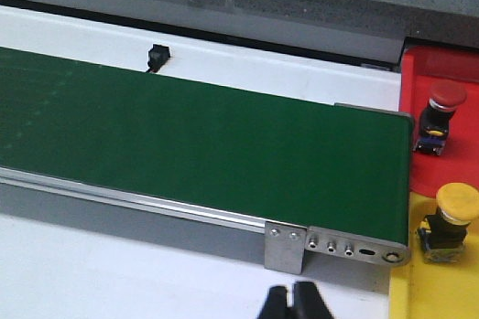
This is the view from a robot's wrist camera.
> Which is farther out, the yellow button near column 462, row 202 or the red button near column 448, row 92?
The red button.
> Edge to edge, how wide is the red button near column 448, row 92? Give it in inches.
About 1.3 inches.
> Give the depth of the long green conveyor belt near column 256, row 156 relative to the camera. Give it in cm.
About 39.2 centimeters.
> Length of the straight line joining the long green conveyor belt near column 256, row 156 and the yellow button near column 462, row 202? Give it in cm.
About 17.3 centimeters.
